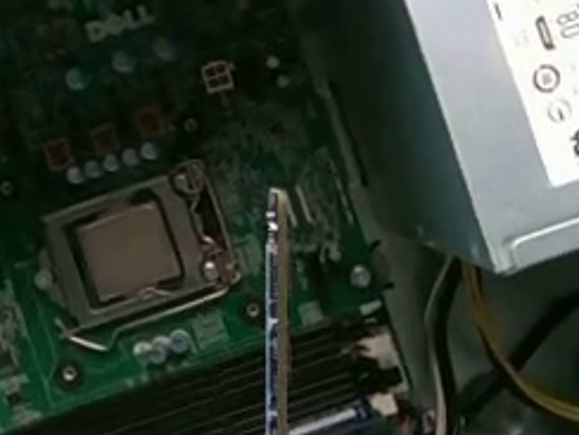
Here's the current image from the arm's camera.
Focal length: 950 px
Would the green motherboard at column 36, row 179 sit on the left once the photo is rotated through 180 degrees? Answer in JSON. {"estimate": "no"}
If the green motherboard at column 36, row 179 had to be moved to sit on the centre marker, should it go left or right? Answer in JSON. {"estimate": "right"}
